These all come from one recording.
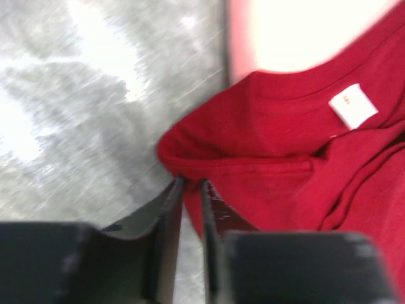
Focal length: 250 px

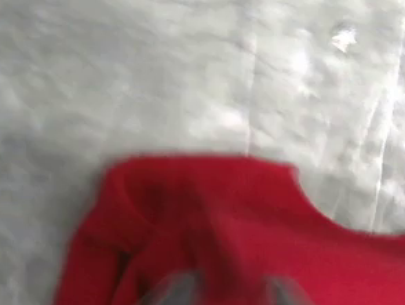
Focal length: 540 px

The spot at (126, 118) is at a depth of 7.6 inches.
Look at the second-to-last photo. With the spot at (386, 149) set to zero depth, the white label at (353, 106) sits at -1.2 inches.
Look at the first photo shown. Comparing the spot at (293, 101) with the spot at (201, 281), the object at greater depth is the spot at (201, 281).
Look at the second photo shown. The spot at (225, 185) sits 8.5 inches from the camera.
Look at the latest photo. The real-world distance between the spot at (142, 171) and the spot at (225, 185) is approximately 1.4 inches.
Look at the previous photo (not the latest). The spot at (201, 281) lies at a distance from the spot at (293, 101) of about 5.9 inches.
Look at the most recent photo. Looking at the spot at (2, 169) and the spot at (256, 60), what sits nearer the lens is the spot at (2, 169).
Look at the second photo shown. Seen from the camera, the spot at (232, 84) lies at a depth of 8.6 inches.
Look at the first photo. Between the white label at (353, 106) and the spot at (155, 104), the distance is 5.3 inches.
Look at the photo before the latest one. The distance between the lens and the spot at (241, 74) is 5.8 inches.
